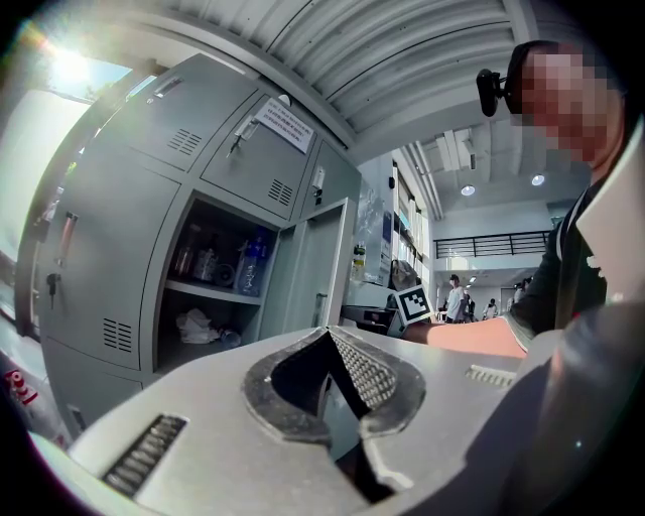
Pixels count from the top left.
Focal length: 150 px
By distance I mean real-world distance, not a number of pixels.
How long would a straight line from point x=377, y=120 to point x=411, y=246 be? I'd say 3.50 meters.
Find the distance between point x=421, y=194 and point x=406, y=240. About 2.29 meters.
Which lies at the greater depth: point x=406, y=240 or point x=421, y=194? Point x=421, y=194, by depth.
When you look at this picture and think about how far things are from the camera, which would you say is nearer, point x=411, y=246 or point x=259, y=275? Pretty sure it's point x=259, y=275.
